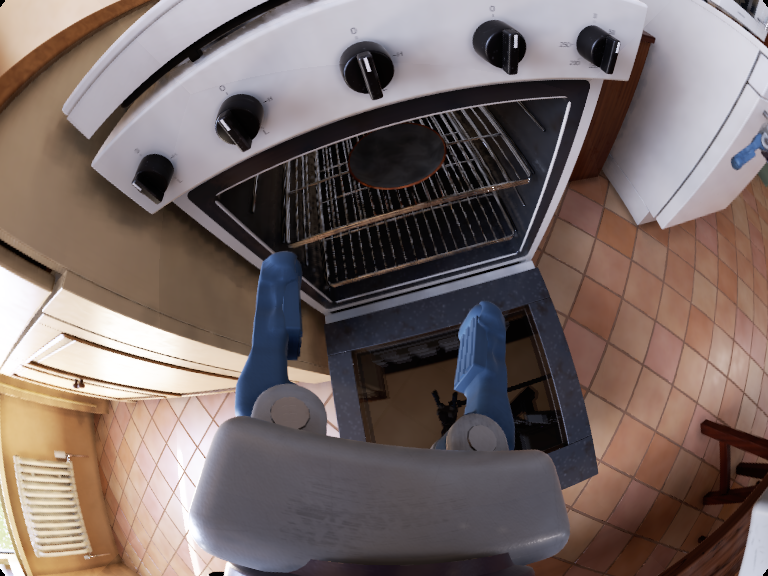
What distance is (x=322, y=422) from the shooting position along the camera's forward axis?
0.198ft

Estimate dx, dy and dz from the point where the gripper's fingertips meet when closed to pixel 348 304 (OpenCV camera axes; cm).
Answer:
(-8.7, 3.6, 56.8)

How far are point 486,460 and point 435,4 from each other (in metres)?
0.241

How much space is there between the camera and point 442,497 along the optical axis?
39mm

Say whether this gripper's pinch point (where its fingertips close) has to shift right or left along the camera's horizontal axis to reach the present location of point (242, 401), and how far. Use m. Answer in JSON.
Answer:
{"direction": "left", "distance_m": 0.035}

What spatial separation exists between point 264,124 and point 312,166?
2.046 ft

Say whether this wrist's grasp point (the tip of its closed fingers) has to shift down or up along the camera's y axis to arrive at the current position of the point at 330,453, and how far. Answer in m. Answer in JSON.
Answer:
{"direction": "down", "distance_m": 0.024}

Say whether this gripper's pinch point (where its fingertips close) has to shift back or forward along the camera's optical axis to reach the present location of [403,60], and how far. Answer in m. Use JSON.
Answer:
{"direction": "forward", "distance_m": 0.045}

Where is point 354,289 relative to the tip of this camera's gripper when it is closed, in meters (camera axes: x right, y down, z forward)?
(-0.070, 0.000, 0.542)

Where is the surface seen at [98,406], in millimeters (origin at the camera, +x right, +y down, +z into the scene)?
(-1675, 695, 973)

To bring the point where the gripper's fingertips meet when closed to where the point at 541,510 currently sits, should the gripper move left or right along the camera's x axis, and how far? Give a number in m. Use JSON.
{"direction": "right", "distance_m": 0.030}

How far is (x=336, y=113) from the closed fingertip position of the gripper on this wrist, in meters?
0.173

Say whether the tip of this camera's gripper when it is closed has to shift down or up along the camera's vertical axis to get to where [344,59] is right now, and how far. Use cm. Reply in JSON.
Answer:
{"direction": "up", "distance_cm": 15.8}

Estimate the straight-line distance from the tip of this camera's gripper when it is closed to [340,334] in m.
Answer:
0.538

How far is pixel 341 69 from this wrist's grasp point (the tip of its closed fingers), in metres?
0.161

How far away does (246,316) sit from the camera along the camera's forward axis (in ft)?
1.495

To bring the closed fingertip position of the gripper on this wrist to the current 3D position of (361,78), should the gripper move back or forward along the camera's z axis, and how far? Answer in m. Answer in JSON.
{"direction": "forward", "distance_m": 0.037}

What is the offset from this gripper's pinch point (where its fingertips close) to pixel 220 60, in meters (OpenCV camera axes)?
(-0.116, -0.163, 0.009)

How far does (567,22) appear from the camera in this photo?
126 mm

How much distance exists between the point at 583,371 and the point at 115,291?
102.8cm
